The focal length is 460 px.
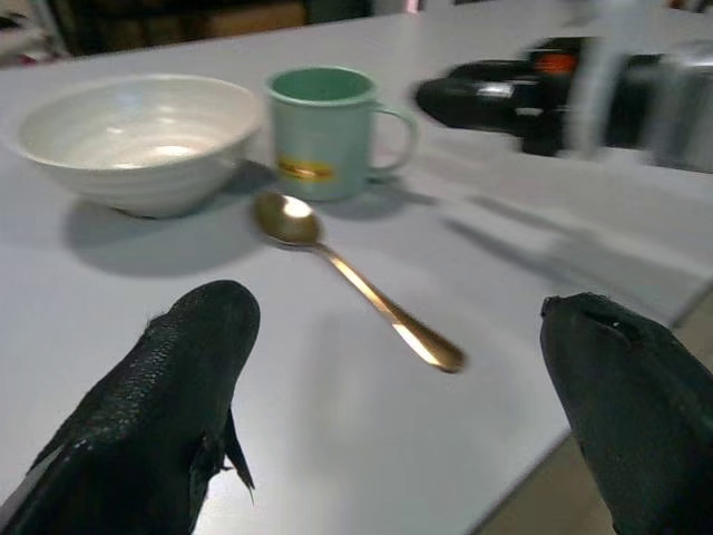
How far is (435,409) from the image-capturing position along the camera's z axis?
21.8 centimetres

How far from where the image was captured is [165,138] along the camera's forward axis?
1.168 feet

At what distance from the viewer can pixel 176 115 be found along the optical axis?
0.357 m

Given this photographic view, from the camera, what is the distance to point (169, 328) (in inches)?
2.89

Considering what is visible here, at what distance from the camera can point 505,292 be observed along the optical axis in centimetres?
27.9

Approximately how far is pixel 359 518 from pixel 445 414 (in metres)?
0.062

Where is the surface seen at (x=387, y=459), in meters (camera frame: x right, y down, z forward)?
(0.012, 0.085, 0.200)

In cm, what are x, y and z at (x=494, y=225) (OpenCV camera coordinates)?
(9.8, -3.1, 33.1)

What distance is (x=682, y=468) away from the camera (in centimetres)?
6.1

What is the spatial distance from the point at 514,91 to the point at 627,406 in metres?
0.198

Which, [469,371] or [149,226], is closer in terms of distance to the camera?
[469,371]

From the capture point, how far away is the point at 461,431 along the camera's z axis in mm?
211

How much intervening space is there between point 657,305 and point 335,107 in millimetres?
238

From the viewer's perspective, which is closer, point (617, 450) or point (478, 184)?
point (617, 450)

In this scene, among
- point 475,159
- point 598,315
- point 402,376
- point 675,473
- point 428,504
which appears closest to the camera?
point 675,473

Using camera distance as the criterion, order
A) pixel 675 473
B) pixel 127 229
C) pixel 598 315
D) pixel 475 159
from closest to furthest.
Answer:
pixel 675 473 → pixel 598 315 → pixel 127 229 → pixel 475 159

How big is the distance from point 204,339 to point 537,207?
327 millimetres

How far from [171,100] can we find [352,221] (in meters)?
0.179

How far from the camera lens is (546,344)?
3.94 inches

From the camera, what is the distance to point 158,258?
0.946 ft

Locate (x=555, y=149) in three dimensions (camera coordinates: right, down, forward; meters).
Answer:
(0.105, -0.063, 0.242)

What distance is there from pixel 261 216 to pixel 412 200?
0.116 meters
